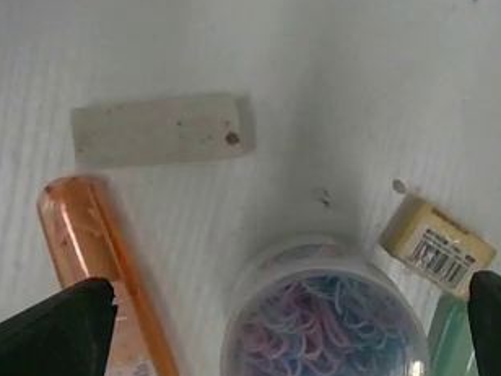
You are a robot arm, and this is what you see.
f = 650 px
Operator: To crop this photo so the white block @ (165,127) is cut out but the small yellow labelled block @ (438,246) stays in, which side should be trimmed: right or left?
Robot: left
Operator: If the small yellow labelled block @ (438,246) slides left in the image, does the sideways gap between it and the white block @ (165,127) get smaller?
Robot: yes
